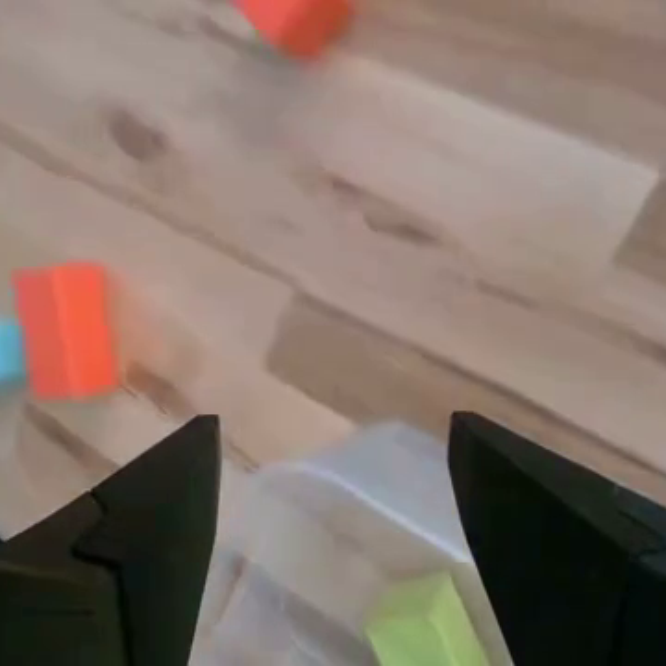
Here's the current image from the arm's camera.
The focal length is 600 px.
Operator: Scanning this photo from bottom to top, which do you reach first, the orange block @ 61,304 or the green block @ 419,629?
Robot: the green block
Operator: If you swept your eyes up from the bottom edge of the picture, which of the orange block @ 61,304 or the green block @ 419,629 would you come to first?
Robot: the green block
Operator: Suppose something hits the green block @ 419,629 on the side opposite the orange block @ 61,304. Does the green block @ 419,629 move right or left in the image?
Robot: left
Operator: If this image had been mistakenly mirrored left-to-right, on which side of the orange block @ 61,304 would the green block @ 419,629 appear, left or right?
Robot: left
